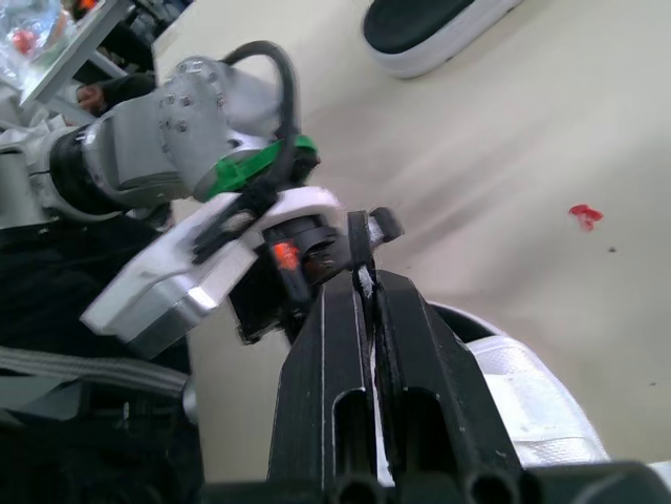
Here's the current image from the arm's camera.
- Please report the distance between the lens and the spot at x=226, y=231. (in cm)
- about 14.1 cm
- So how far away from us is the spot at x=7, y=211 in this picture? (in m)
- about 0.264 m
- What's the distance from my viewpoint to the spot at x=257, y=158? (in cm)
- about 18.1 cm
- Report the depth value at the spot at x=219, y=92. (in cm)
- about 18.5 cm
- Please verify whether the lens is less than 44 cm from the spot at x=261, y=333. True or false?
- true
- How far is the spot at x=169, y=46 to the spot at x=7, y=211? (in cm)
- about 38.6 cm
